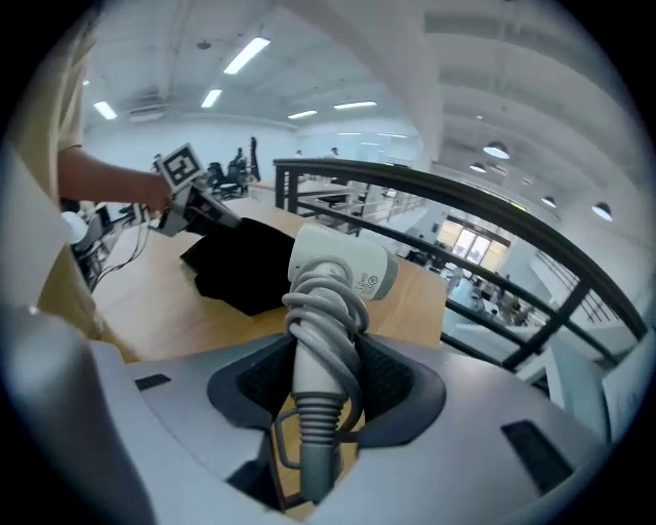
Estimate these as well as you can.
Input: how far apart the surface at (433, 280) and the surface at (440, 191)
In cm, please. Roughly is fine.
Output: 27cm
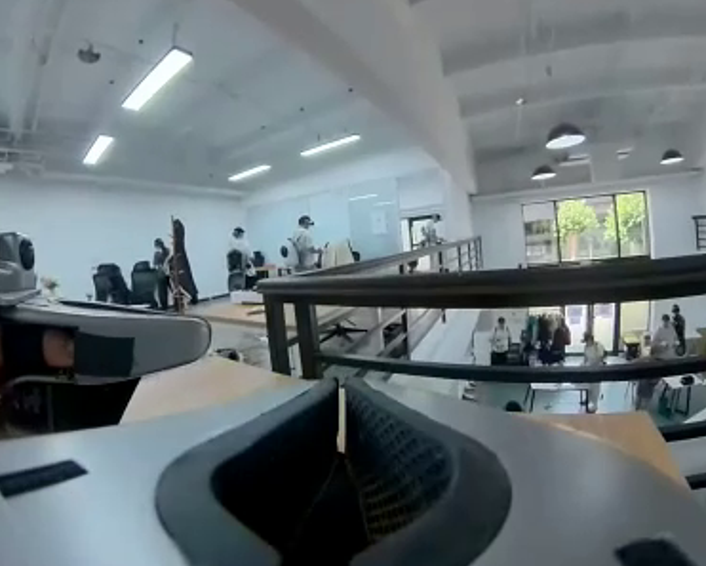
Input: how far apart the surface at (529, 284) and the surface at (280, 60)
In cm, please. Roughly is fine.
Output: 414cm
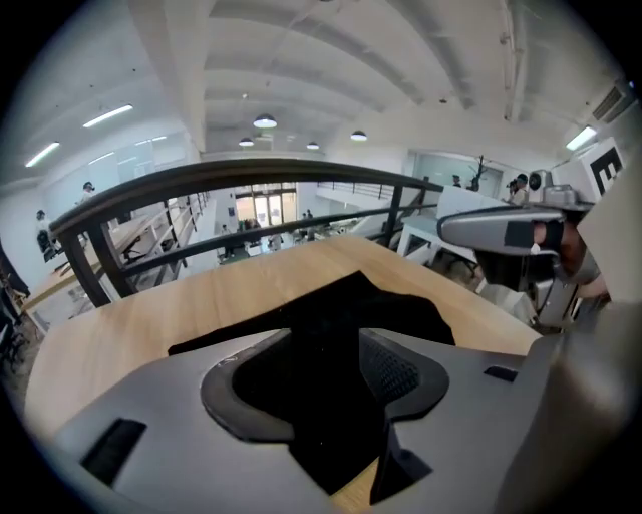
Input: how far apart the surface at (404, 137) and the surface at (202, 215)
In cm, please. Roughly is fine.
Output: 646cm
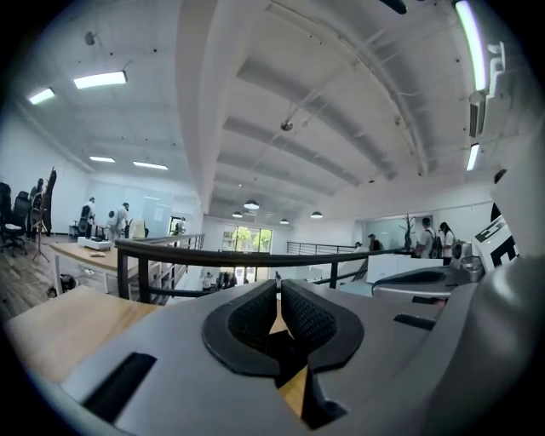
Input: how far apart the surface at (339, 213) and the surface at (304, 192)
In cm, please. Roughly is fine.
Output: 194cm
